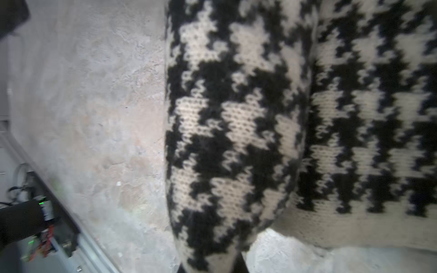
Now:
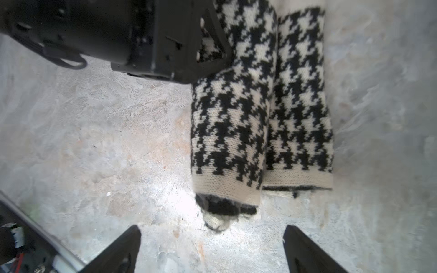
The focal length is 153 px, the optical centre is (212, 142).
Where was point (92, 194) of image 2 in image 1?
[103, 180]
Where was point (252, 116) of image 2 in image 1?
moved
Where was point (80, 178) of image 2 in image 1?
[91, 161]
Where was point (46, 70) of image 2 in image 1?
[47, 27]
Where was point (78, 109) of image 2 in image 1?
[81, 76]
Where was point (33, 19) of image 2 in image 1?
moved
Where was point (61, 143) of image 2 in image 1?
[71, 118]
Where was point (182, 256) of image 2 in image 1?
out of view
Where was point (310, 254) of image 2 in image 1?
on the gripper
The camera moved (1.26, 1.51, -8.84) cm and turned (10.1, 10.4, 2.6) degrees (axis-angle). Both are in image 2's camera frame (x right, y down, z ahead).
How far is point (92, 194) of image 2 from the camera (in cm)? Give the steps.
Same point in image 1: (103, 180)
Lens distortion: small, but non-square pixels can throw off triangulation
Depth by eye ≈ 28.2 cm
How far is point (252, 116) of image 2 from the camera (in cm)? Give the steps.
Same point in image 1: it moved, so can't triangulate
Depth by eye ≈ 14.6 cm
